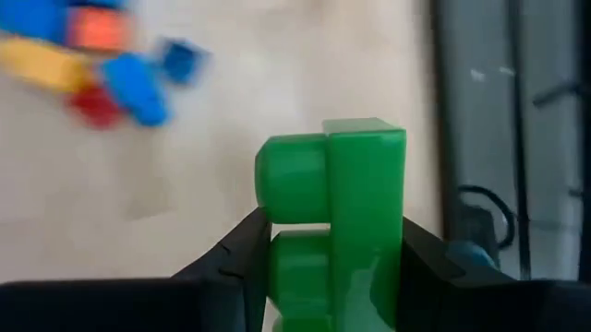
Question: A puck slides from the red block @ [102, 112] horizontally toward the right border of the image. Will it go over the image's central vertical line?
Answer: Yes

Question: If the yellow block @ [40, 61] and the blue block @ [130, 82] swapped places, on which side of the yellow block @ [40, 61] would the blue block @ [130, 82] then be in the image, left or right?
Answer: Left

Question: If someone looks at this photo as it is, which side, right or left, should they search for the red block @ [102, 112]?
Answer: Left

Question: To start with the rightmost of the two items in the image, which should the arm pick up, the yellow block @ [40, 61] or the blue block @ [130, 82]?
Answer: The blue block

